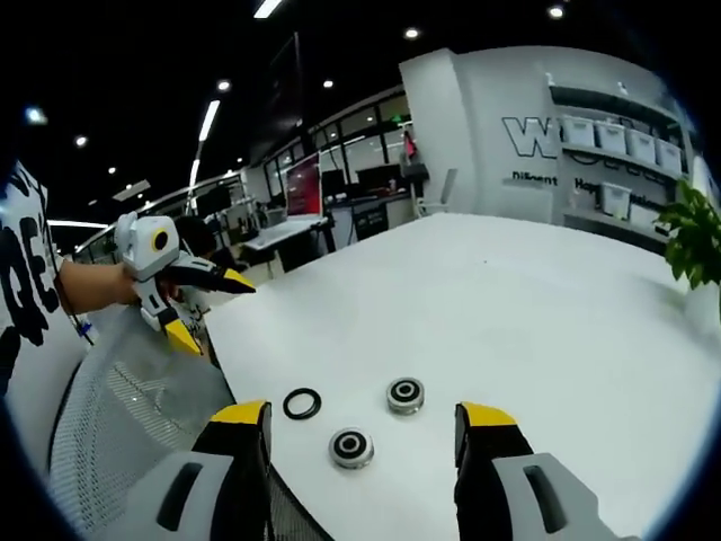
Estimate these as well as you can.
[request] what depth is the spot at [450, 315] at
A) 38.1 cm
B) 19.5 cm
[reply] A
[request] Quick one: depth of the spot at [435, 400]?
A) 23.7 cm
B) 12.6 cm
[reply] A
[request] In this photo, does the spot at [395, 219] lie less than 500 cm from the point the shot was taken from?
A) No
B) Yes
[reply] B
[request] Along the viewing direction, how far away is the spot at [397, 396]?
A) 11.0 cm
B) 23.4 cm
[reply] B
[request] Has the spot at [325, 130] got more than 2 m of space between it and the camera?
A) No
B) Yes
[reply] B
